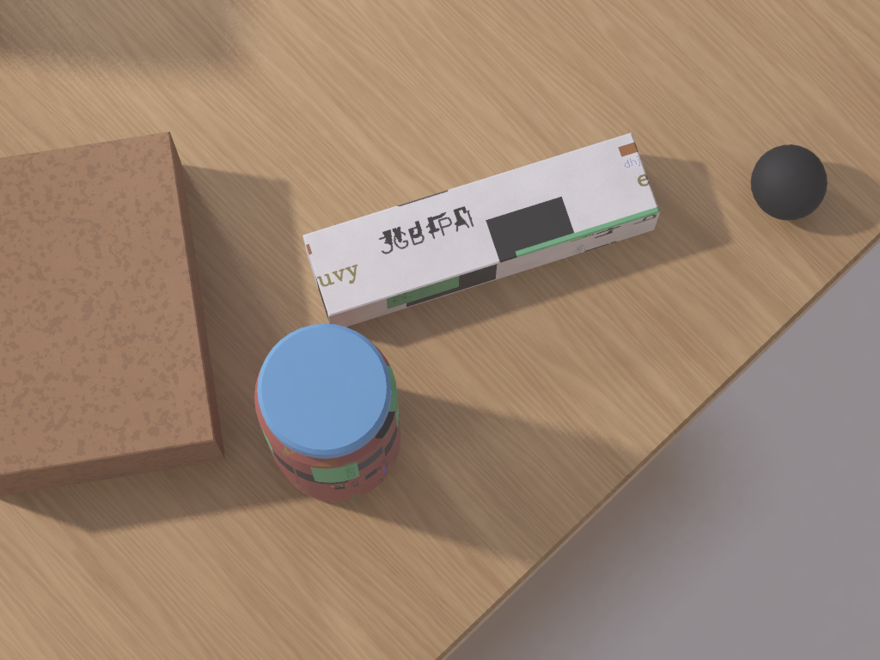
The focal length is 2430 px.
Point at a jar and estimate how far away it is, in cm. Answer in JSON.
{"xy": [329, 412], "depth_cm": 112.6}
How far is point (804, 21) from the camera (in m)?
1.31
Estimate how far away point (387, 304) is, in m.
1.26
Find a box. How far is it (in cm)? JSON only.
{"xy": [481, 231], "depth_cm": 124.9}
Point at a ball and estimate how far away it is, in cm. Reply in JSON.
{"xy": [789, 182], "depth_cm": 125.3}
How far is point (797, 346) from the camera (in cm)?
199.0
